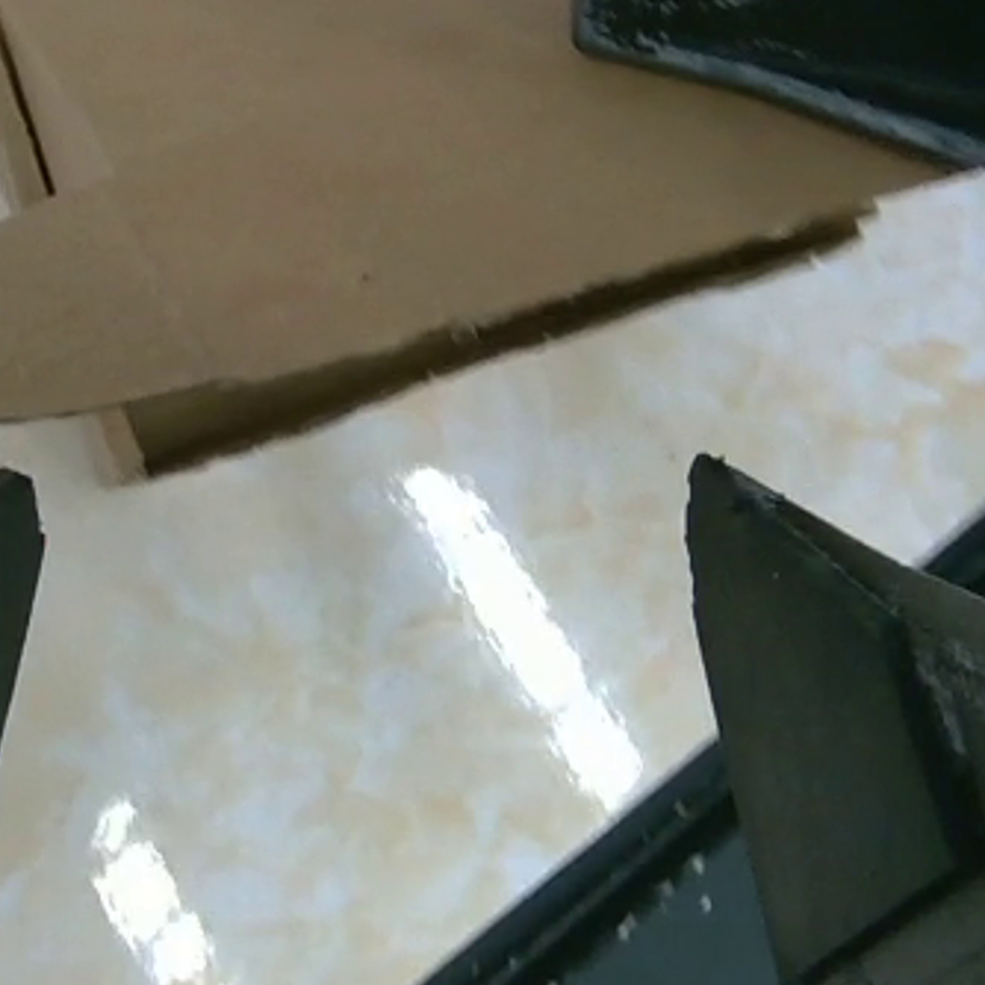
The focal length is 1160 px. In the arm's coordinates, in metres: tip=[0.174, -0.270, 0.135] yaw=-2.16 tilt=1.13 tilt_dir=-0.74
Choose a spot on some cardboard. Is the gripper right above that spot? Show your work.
Cardboard: pixel (317, 160)
Going straight down, the gripper lands at: (202, 551)
Gap right in the image ≈ -0.003 m
Gap up in the image ≈ 0.050 m
Image right, in the arm's axes = (cos(yaw), sin(yaw)) = (cos(-2.16), sin(-2.16)) = (-0.556, -0.831)
Image up, in the arm's axes = (-sin(yaw), cos(yaw)) = (0.831, -0.556)
Move = gap right × image right + gap up × image up = -0.003 × (-0.556, -0.831) + 0.050 × (0.831, -0.556) = (0.043, -0.025) m
Target = tip + move = (0.174, -0.270) + (0.043, -0.025) = (0.217, -0.295) m
Distance to move = √(0.043² + (-0.025)²) = 0.050 m
Lined up (within 0.02 m)? 0.050 ≥ 0.02, so no
